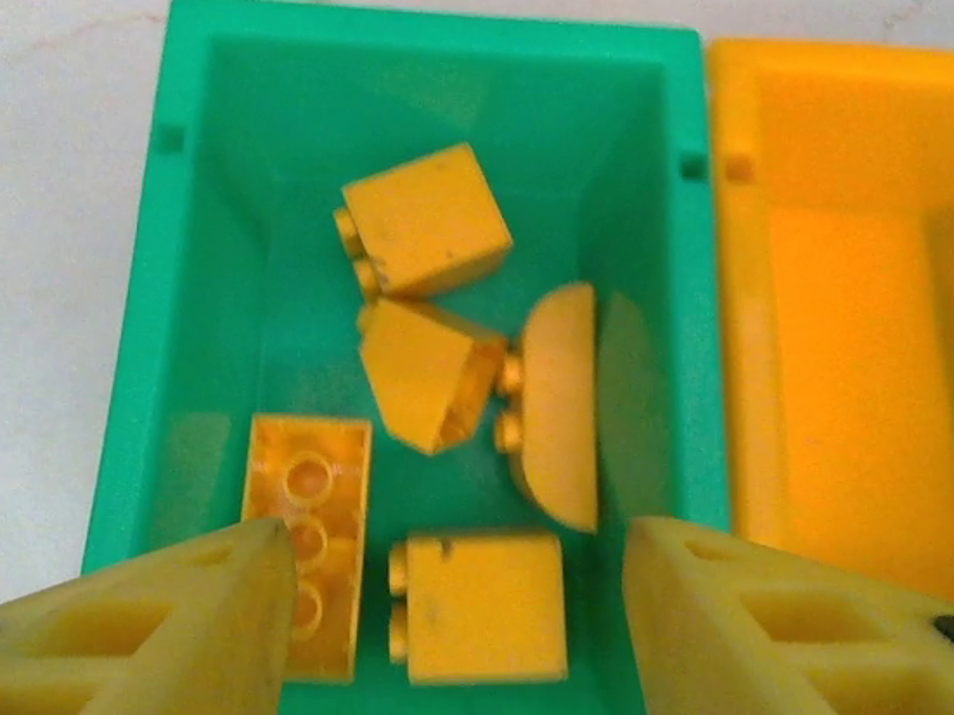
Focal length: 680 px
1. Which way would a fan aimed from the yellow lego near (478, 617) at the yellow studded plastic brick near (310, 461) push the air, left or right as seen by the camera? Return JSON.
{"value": "left"}
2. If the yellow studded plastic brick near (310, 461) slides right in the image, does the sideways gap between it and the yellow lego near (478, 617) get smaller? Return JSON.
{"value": "yes"}
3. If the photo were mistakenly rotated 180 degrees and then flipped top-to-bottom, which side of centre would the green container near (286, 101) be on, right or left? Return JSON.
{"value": "right"}
